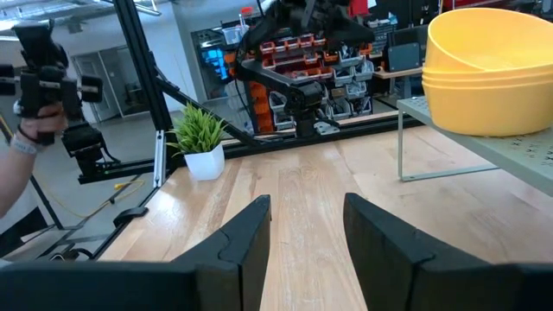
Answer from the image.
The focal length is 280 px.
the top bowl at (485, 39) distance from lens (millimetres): 277
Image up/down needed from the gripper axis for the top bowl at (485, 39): up
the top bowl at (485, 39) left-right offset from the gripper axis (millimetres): right 195
